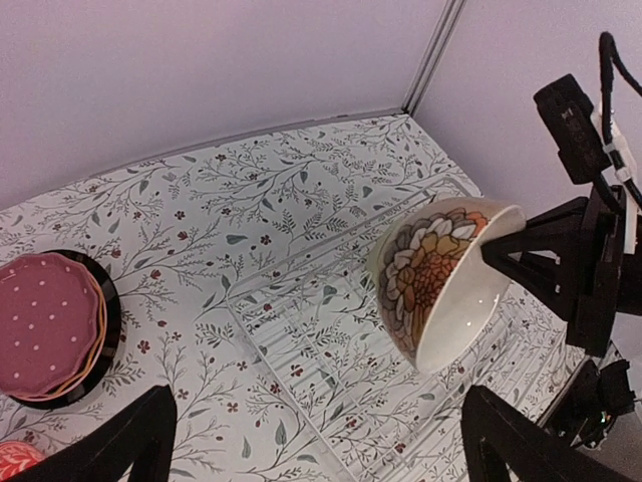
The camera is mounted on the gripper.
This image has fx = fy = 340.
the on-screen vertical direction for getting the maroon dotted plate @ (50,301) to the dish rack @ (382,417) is down
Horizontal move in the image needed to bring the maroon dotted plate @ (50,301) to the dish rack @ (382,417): right.
